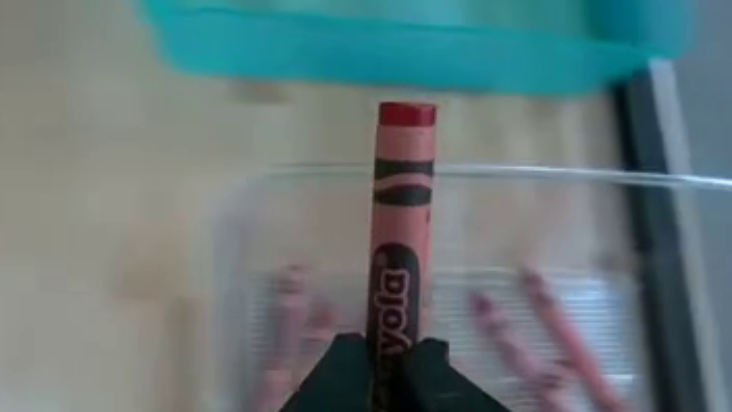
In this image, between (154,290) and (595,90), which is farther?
(595,90)

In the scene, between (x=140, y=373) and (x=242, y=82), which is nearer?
(x=140, y=373)

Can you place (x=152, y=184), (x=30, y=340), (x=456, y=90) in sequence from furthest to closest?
(x=456, y=90) > (x=152, y=184) > (x=30, y=340)

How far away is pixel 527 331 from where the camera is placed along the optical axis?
1.092 ft

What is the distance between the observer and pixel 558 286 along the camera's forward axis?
0.346 meters

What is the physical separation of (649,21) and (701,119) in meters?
1.293

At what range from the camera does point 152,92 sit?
31.7 cm

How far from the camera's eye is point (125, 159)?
0.305 m

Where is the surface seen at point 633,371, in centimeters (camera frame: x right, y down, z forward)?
(13.4, 8.4, 34.3)

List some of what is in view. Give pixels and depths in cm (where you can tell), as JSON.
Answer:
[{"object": "clear bin", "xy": [708, 309]}, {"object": "red crayon", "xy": [394, 288], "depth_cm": 10.1}]

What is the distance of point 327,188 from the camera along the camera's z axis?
329 mm

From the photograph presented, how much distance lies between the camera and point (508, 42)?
12.15 inches

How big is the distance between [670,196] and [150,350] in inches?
10.91

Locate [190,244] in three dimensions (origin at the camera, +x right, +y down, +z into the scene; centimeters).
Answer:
(-8.0, 1.8, 30.2)

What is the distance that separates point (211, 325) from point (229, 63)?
12.3 cm

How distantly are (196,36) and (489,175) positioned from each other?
0.160 meters

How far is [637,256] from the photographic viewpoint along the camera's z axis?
363 millimetres

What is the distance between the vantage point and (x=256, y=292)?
0.304 metres
